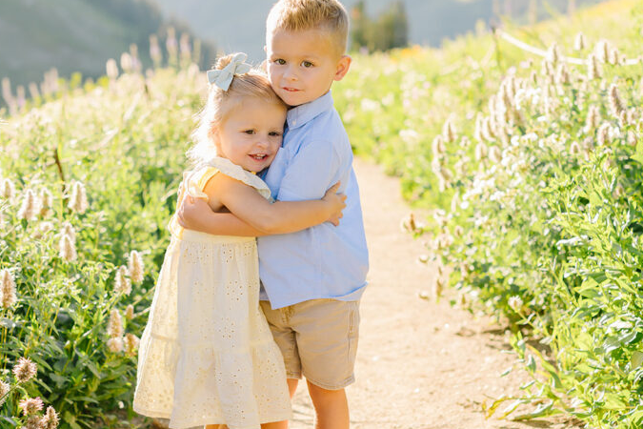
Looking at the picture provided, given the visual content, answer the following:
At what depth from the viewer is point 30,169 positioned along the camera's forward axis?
16.1ft

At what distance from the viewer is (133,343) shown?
3.10 meters

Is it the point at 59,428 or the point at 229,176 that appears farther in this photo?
the point at 59,428

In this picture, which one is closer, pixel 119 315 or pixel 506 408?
pixel 119 315

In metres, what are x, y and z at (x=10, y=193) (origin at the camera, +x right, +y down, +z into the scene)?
(-1.26, -0.09, 3.34)

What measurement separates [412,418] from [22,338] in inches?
71.2

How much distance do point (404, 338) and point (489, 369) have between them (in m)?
0.70

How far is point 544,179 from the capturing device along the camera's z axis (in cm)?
427

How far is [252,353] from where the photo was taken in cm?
280

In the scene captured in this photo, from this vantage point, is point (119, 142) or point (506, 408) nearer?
point (506, 408)

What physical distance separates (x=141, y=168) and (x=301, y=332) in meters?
3.45

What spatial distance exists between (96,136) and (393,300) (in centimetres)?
246

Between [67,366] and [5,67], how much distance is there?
5417 centimetres

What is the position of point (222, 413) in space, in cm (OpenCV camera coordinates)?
(-32, 65, 273)

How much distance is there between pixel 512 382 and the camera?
13.5 ft

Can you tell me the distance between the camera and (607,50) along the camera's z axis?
14.3 feet

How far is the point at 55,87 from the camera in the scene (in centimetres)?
799

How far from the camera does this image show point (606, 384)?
3261mm

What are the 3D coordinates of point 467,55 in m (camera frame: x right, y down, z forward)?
(1.74, -1.90, 10.11)

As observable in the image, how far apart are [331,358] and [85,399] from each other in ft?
3.54

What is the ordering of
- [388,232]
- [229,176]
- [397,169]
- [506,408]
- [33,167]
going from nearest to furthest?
[229,176]
[506,408]
[33,167]
[388,232]
[397,169]

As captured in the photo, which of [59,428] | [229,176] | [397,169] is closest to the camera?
[229,176]

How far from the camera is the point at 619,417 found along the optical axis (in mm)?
3139
